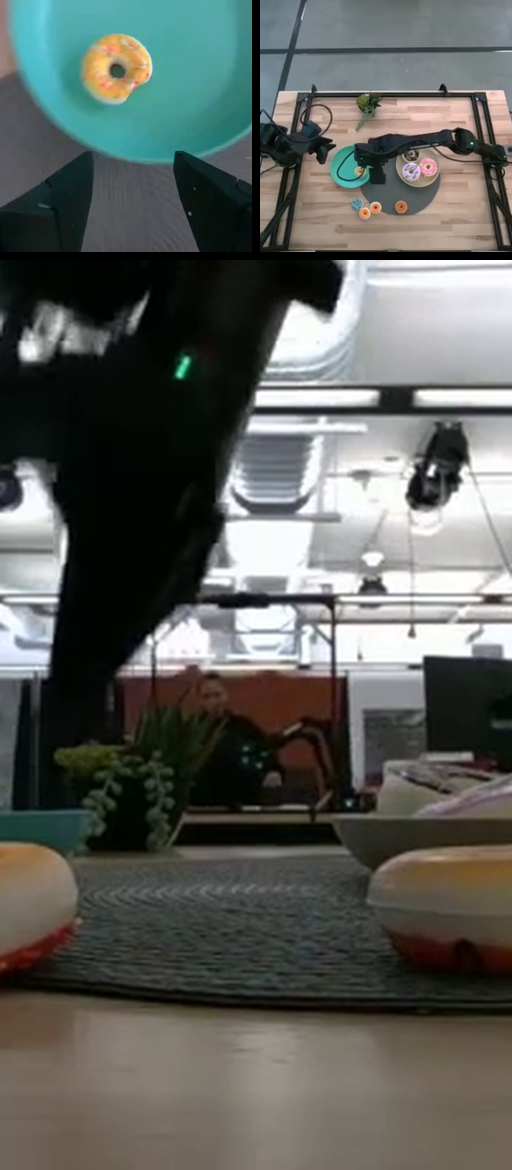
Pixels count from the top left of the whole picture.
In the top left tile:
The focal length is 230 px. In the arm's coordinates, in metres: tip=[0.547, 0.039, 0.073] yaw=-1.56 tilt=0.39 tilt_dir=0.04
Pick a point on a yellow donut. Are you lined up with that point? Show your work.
Yellow donut: pixel (116, 68)
Spot straight below the gripper: (134, 155)
Gap right in the image ≈ -0.011 m
Gap up in the image ≈ 0.058 m
Image right, in the arm's axes = (cos(yaw), sin(yaw)) = (cos(-1.56), sin(-1.56)) = (0.011, -1.000)
Image up, in the arm's axes = (-sin(yaw), cos(yaw)) = (1.000, 0.011)
Move = gap right × image right + gap up × image up = -0.011 × (0.011, -1.000) + 0.058 × (1.000, 0.011) = (0.058, 0.012) m
New position = tip + move = (0.547, 0.039) + (0.058, 0.012) = (0.605, 0.051) m
Distance to move = √(0.058² + 0.012²) = 0.059 m
Lined up (within 0.02 m)? 0.059 ≥ 0.02, so no
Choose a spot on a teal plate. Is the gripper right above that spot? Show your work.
Teal plate: pixel (230, 84)
Spot straight below the gripper: (134, 155)
Gap right in the image ≈ 0.076 m
Gap up in the image ≈ 0.051 m
Image right, in the arm's axes = (cos(yaw), sin(yaw)) = (cos(-1.56), sin(-1.56)) = (0.011, -1.000)
Image up, in the arm's axes = (-sin(yaw), cos(yaw)) = (1.000, 0.011)
Move = gap right × image right + gap up × image up = 0.076 × (0.011, -1.000) + 0.051 × (1.000, 0.011) = (0.052, -0.075) m
New position = tip + move = (0.547, 0.039) + (0.052, -0.075) = (0.599, -0.036) m
Distance to move = √(0.052² + (-0.075)²) = 0.091 m
Lined up (within 0.02 m)? 0.091 ≥ 0.02, so no
